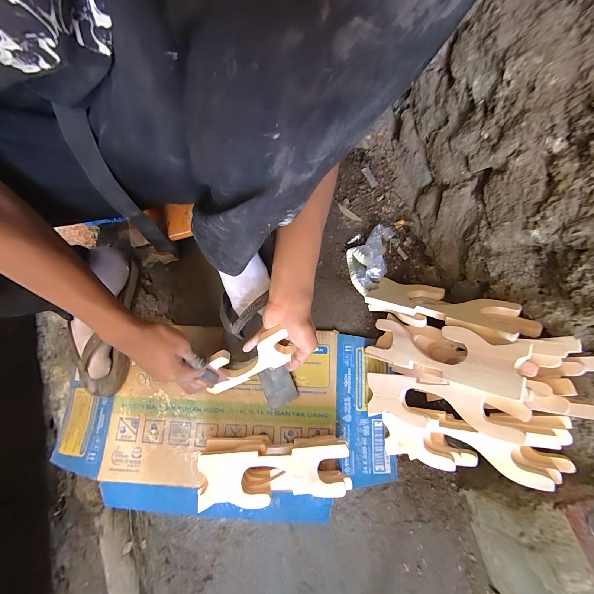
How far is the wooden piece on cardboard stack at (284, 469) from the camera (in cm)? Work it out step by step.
Edge pixels: (198, 490), (351, 481)
Actual size ≈ 24.9 cm
Size in the image = √((351 − 198)² + (490 − 481)²) = 153 px
Focal length ≈ 260 px
Depth = focal length × actual size ÷ size in the image = 260 × 24.9 ÷ 153 = 42.3 cm
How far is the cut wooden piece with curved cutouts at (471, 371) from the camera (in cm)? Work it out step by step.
Edge pixels: (366, 349), (525, 381)
Actual size ≈ 24.7 cm
Size in the image = √((525 − 366)² + (381 − 349)²) = 162 px
Depth = focal length × actual size ÷ size in the image = 260 × 24.7 ÷ 162 = 39.6 cm
